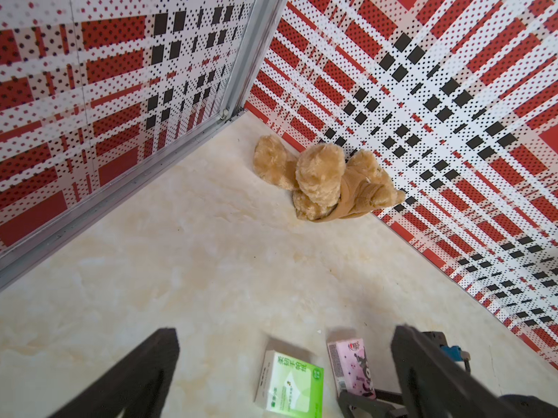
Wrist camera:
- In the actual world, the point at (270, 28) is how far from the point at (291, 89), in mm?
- 115 mm or so.
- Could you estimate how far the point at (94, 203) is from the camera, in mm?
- Roughly 346 mm from the viewpoint.
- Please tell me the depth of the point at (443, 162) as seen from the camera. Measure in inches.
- Around 19.2 in.
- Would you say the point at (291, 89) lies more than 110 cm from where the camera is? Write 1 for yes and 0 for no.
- 0
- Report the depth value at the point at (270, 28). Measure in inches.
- 17.4 in from the camera.
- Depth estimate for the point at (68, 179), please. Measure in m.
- That's 0.291 m.
